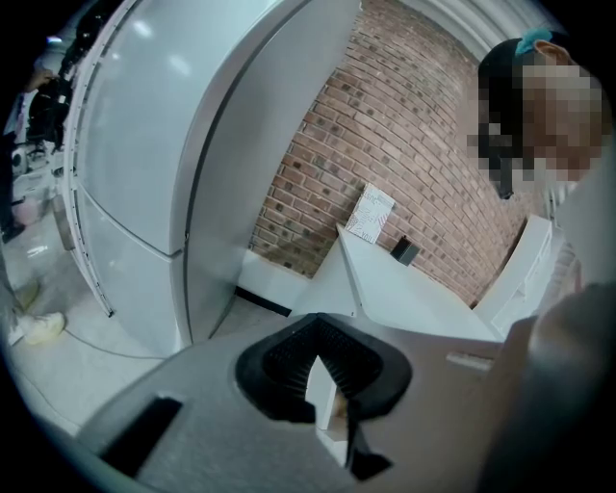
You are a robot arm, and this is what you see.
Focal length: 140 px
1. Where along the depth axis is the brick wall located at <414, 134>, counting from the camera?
about 55.7 cm
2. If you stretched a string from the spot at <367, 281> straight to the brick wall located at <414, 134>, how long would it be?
about 81.7 cm
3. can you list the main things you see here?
fridge, brick wall, white table, small boxes, a person, gripper
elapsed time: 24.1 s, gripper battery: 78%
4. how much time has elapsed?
24.1 s
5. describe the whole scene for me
it's a tilted fisheye view of a room with a big grey fridge on the left and a white table against a brick wall. a person with a blurred-out face is at the right, and part of a grey gripper fills the bottom. some clutter and someone's shoe show at the far left.
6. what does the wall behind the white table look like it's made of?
it looks like it's made of reddish-brown bricks.
